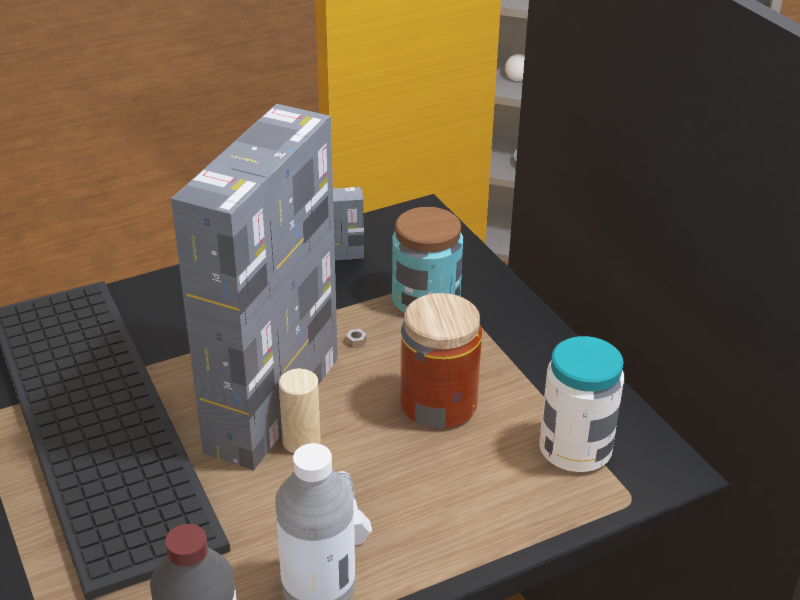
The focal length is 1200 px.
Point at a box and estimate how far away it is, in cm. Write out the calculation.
Location: (258, 277)
Opposite edges: (250, 127), (259, 462)
Size in pixels = √((259 - 250)² + (462 - 127)²) = 335 px
Real size ≈ 32.1 cm
Distance = focal length × real size / size in pixels = 1200 × 32.1 / 335 = 115.0 cm
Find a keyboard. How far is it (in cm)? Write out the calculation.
Location: (101, 437)
Opposite edges: (37, 456), (166, 412)
Size in pixels = √((166 - 37)² + (456 - 412)²) = 136 px
Real size ≈ 12.9 cm
Distance = focal length × real size / size in pixels = 1200 × 12.9 / 136 = 113.8 cm
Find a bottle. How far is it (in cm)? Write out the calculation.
Location: (315, 529)
Opposite edges: (277, 523), (353, 521)
Size in pixels = √((353 - 277)² + (523 - 521)²) = 76 px
Real size ≈ 6.2 cm
Distance = focal length × real size / size in pixels = 1200 × 6.2 / 76 = 97.9 cm
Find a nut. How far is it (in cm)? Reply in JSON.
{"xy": [356, 338], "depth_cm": 131.4}
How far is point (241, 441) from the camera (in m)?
1.13
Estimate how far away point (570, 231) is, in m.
1.53
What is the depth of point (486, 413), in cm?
122.0
